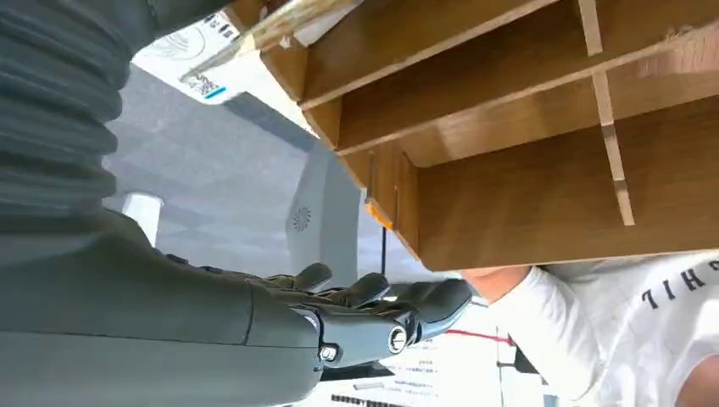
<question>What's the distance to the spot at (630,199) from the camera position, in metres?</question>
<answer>0.150 metres</answer>
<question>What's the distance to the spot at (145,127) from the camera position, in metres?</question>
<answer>1.797 metres</answer>
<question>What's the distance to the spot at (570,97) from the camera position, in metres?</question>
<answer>0.157 metres</answer>
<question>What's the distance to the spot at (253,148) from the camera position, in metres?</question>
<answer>1.941 metres</answer>
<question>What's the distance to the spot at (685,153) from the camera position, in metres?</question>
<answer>0.144 metres</answer>
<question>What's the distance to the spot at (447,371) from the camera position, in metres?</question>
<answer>4.960 metres</answer>
